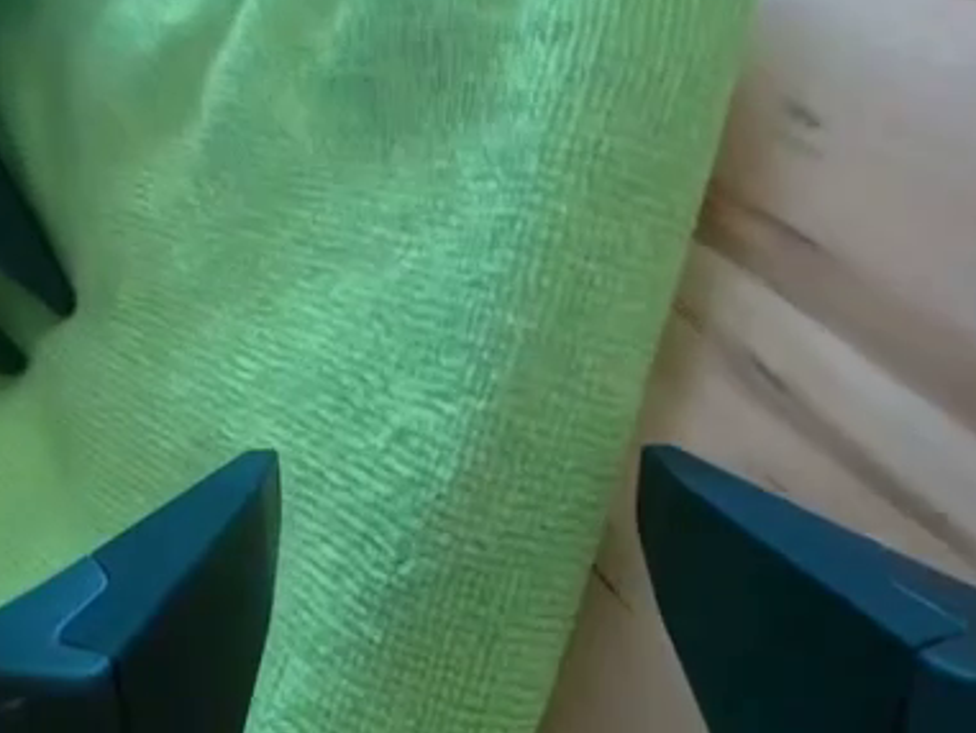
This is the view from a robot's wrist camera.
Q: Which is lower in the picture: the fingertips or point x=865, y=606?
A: point x=865, y=606
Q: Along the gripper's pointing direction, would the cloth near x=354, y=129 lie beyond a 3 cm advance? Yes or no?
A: yes
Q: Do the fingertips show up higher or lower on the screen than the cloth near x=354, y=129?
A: lower
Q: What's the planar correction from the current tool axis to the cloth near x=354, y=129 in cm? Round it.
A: left: 2 cm / up: 4 cm
